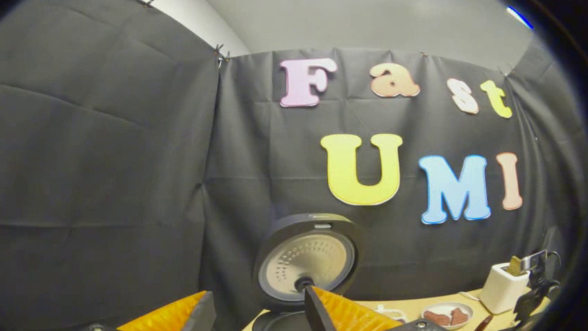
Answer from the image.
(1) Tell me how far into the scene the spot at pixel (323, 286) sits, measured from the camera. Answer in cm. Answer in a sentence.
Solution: Seen from the camera, the spot at pixel (323, 286) lies at a depth of 46.0 cm.
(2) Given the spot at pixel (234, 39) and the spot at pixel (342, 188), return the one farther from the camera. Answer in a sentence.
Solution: Comparing how far the spot at pixel (234, 39) and the spot at pixel (342, 188) are from the camera, the farther is the spot at pixel (234, 39).
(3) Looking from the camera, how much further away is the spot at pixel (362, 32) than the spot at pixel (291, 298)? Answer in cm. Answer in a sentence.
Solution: With the spot at pixel (291, 298) set to zero depth, the spot at pixel (362, 32) sits at 184.7 cm.
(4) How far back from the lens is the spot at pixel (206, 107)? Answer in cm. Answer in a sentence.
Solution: In this image, the depth of the spot at pixel (206, 107) is roughly 107.0 cm.
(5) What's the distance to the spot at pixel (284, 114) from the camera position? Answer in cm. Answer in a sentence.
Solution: Along the camera's viewing axis, the spot at pixel (284, 114) is 106.4 cm out.
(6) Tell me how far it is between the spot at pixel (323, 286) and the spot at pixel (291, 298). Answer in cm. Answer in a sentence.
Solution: Going straight from the spot at pixel (323, 286) to the spot at pixel (291, 298) covers 8.4 cm.
